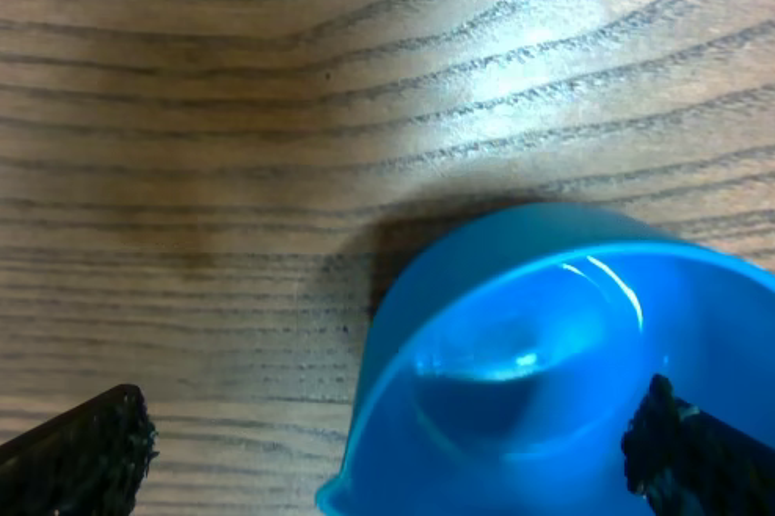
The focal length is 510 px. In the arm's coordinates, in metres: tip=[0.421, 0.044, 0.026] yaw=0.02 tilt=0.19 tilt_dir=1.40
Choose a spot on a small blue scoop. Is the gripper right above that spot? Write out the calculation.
Small blue scoop: at (557, 303)
Going straight down, the gripper lands at: (395, 415)
Error right in the image: about 0.038 m
Error up in the image: about 0.010 m
Image right, in the arm's axes = (cos(yaw), sin(yaw)) = (cos(0.02), sin(0.02)) = (1.000, 0.020)
Image up, in the arm's axes = (-sin(yaw), cos(yaw)) = (-0.020, 1.000)
Move = error right * image right + error up * image up = 0.038 * (1.000, 0.020) + 0.010 * (-0.020, 1.000) = (0.038, 0.011) m
Goal = tip + move = (0.421, 0.044) + (0.038, 0.011) = (0.459, 0.055) m
Distance to move = sqrt(0.038^2 + 0.011^2) = 0.040 m
Lined up (within 0.02 m)? 0.040 >= 0.02, so no
